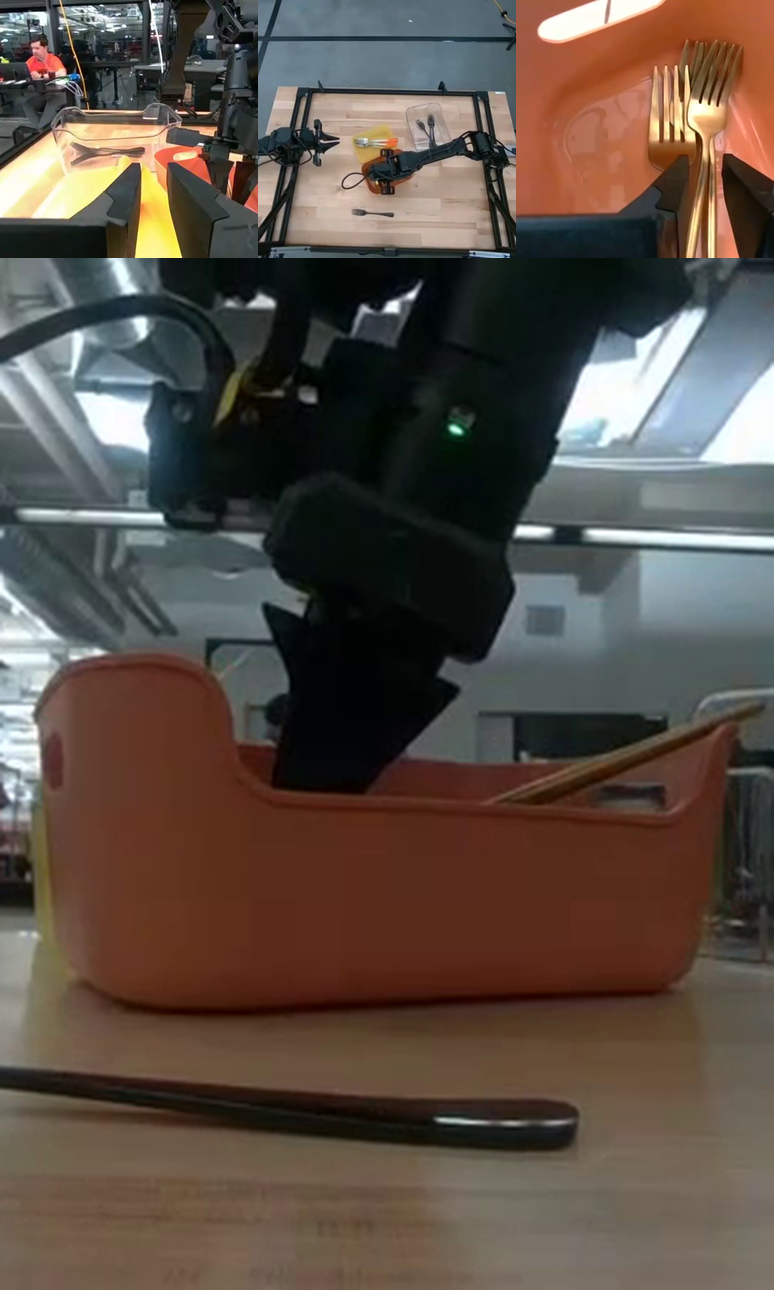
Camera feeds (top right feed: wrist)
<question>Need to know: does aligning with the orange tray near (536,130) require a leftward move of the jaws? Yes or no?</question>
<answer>yes</answer>
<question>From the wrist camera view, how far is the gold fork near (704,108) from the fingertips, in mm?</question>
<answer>39 mm in a straight line.</answer>
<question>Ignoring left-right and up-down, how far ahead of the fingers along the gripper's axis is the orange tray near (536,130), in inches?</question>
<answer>0.5 in along the approach axis.</answer>
